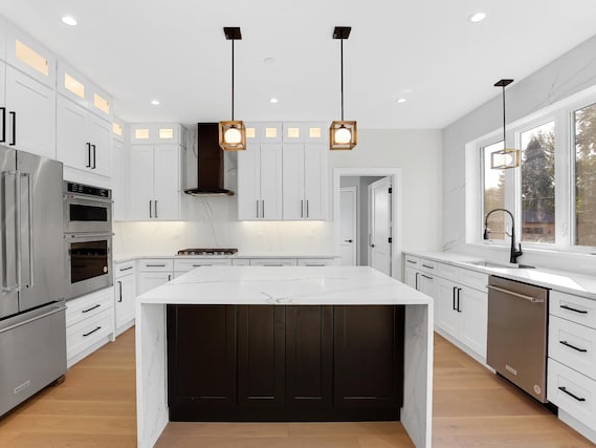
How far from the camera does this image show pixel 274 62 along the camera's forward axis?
108 inches

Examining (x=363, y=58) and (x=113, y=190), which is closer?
(x=363, y=58)

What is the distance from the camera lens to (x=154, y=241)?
4.65 metres

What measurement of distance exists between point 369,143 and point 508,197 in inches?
76.5

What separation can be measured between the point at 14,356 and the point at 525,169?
4.73 metres

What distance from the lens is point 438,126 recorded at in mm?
4658

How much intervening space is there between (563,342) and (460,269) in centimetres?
122

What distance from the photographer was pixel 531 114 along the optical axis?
311 cm

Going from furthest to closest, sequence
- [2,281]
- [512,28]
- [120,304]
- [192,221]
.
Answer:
1. [192,221]
2. [120,304]
3. [512,28]
4. [2,281]

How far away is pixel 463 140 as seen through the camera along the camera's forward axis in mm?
4231

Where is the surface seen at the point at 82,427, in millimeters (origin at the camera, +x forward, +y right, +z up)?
(1991, -1413, -1329)

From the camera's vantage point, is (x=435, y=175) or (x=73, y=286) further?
(x=435, y=175)

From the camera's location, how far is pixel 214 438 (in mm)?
1926

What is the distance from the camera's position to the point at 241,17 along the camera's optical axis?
2146 mm

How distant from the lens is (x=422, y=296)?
1.78 meters

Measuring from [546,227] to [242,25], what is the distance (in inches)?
128

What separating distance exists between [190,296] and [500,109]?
3.70m

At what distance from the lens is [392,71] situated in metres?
2.97

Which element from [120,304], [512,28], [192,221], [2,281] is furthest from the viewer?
[192,221]

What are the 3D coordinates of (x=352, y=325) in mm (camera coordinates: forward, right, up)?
(2058, 349, -660)

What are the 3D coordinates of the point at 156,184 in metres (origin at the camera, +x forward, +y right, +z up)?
(4.30, -1.98, 0.56)

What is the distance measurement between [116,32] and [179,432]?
2.82 meters
